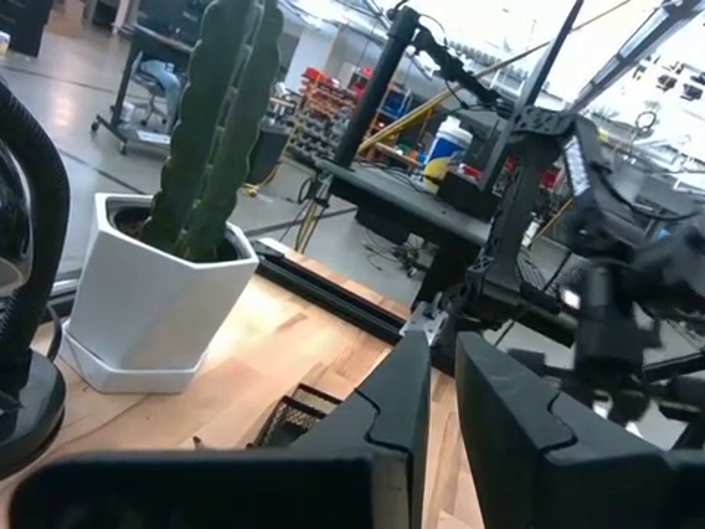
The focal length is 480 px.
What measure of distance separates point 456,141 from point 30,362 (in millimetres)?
1461

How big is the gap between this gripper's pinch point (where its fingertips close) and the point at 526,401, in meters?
0.039

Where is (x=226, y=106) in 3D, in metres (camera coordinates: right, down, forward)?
(-0.095, -0.121, 0.376)

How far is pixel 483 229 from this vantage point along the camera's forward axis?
49.39 inches

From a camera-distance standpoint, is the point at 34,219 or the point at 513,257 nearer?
the point at 34,219

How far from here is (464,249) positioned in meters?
1.109

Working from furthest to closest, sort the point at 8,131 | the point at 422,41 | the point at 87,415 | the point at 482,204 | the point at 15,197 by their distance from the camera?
1. the point at 482,204
2. the point at 422,41
3. the point at 87,415
4. the point at 8,131
5. the point at 15,197

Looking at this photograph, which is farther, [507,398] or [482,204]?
[482,204]

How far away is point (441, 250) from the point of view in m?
1.135

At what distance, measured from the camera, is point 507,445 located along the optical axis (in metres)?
0.067

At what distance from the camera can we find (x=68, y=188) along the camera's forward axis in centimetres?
31.9

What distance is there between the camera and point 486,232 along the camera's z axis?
1.222 meters

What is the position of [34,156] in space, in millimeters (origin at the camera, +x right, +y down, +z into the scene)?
(-180, -62, 290)

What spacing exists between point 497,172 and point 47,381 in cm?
122.0

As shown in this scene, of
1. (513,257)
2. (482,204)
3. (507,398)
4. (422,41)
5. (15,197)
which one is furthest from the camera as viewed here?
(482,204)

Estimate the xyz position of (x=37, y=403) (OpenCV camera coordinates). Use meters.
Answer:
(-0.216, 0.096, 0.353)

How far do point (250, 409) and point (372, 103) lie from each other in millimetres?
811

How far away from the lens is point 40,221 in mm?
309

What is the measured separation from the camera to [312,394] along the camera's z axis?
0.522 m

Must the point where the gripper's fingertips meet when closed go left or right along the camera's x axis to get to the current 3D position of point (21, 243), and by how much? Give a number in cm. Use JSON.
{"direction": "left", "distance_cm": 14.8}

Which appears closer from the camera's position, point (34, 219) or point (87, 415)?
point (34, 219)

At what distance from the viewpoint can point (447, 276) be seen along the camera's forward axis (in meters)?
1.136

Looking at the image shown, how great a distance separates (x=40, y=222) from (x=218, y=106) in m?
0.143

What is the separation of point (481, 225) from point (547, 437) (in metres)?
1.299

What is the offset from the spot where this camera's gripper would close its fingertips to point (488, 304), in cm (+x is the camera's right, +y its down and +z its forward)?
(17.0, 3.9, 54.8)

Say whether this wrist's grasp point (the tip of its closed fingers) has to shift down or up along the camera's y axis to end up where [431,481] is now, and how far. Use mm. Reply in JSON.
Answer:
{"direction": "down", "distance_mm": 199}

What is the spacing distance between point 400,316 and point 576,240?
1.271 ft
